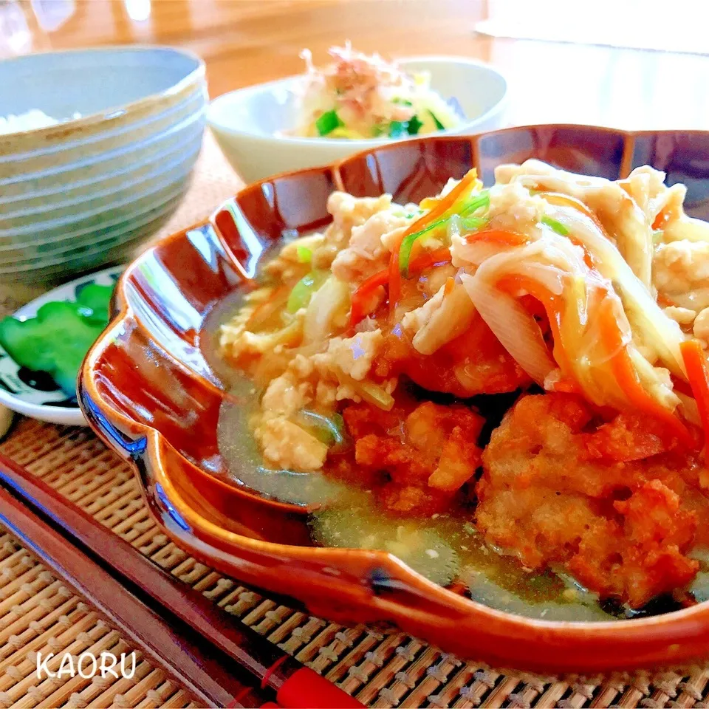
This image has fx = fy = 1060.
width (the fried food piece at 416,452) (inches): 1.3
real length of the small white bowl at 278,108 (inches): 5.1
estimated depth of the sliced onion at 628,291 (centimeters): 24.9
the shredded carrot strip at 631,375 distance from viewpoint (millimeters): 235
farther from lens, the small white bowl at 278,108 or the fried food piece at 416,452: small white bowl
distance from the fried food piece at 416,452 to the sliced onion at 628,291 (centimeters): 6.3
